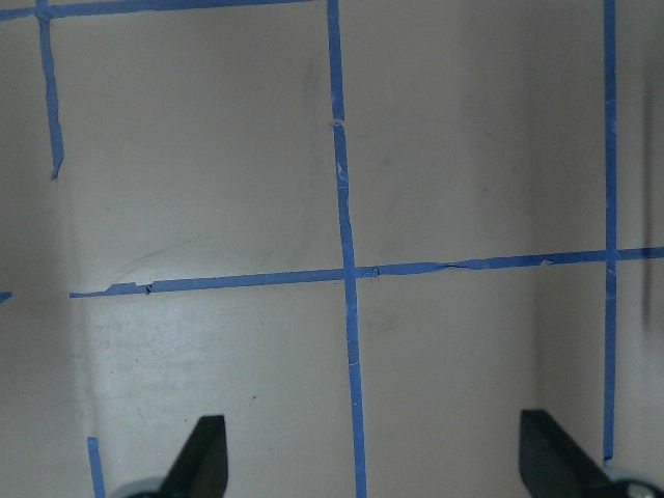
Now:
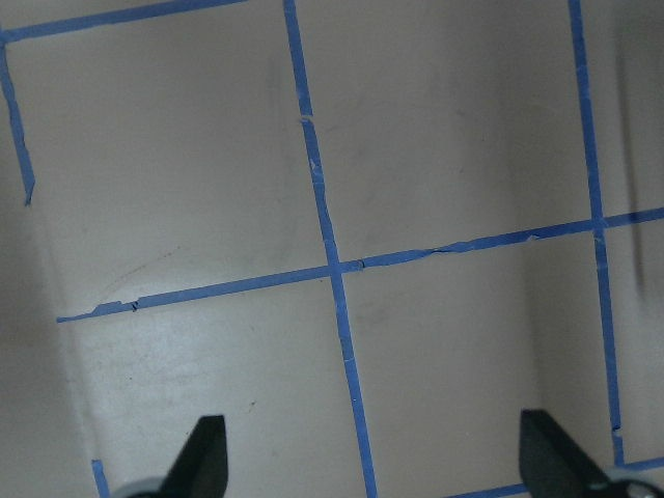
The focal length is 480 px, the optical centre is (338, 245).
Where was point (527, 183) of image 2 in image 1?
[546, 208]
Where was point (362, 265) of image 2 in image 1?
[377, 271]
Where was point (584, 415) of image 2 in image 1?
[578, 442]
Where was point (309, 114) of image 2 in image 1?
[341, 119]
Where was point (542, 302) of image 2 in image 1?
[548, 326]
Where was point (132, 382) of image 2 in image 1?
[137, 364]
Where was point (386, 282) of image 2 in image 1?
[398, 291]
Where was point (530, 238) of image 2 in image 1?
[544, 262]
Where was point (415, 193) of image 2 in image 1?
[436, 207]
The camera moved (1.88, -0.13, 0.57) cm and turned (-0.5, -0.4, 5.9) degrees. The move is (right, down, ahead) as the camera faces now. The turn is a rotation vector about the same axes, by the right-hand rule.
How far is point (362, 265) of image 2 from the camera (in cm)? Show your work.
Same point in image 1: (377, 271)
Lens distortion: small
Without the rotation = (377, 271) rotated by (0.5, 0.4, -5.9) degrees = (383, 263)
Parallax in x = 383 − 362 = 21 px
Pixels from centre = 383 − 338 = 45 px
Depth = (focal length × move right − pixels from centre × move ahead) ÷ parallax = (480 × 1.88 − 45 × 0.57) ÷ 21 = (902.4 − 25.65) ÷ 21 = 876.75 ÷ 21 = 41.8 cm
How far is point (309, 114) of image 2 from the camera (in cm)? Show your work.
Same point in image 1: (341, 119)
Lens distortion: small
Without the rotation = (341, 119) rotated by (0.5, 0.4, -5.9) degrees = (331, 115)
Parallax in x = 331 − 309 = 22 px
Pixels from centre = 331 − 338 = -7 px
Depth = (focal length × move right − pixels from centre × move ahead) ÷ parallax = (480 × 1.88 − (-7) × 0.57) ÷ 22 = (902.4 − (-3.99)) ÷ 22 = 906.39 ÷ 22 = 41.2 cm
